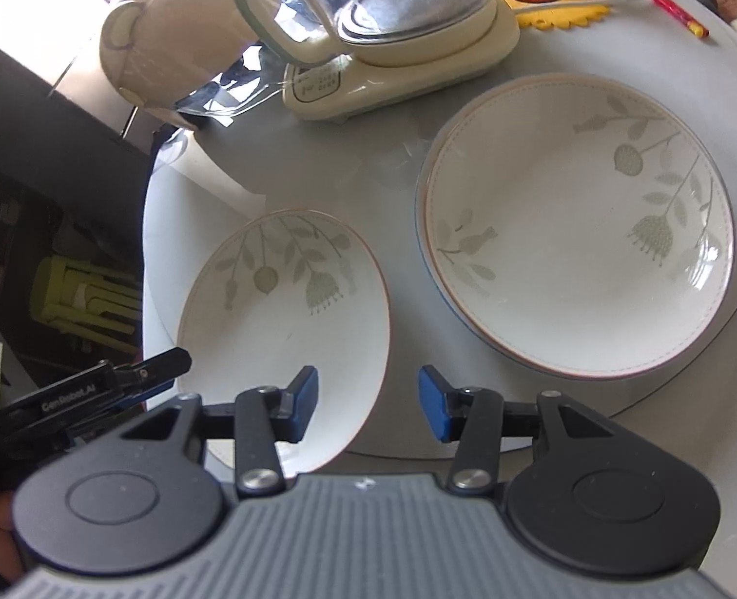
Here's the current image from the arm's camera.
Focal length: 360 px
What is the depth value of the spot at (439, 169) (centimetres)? 20.3 cm, roughly.
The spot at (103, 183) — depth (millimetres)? 1077 mm or so.
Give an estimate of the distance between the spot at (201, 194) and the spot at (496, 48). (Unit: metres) It comes to 0.339 m.
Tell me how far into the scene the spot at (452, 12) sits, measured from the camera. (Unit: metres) That's 0.209 m.
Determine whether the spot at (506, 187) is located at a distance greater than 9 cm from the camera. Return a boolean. True
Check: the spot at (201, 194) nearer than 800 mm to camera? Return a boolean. True
